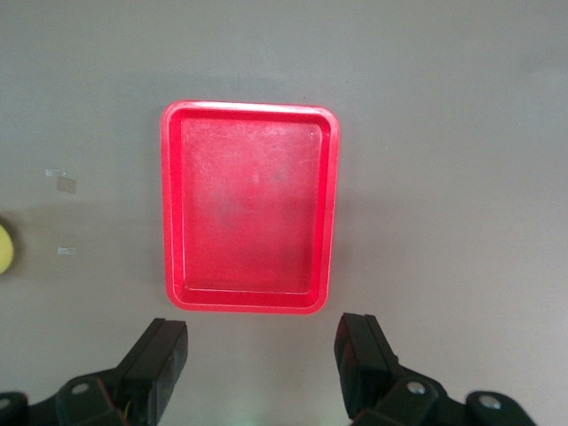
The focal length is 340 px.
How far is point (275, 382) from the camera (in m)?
0.634
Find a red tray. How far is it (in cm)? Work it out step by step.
Pixel: (249, 169)
Edge pixels: (243, 311), (251, 104)
Apparent size = √((251 − 243)² + (311 − 104)²) = 207 px
Actual size ≈ 32.8 cm
Distance = focal length × actual size / apparent size = 340 × 32.8 / 207 = 53.9 cm
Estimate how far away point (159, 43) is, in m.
0.504
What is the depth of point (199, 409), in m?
0.645
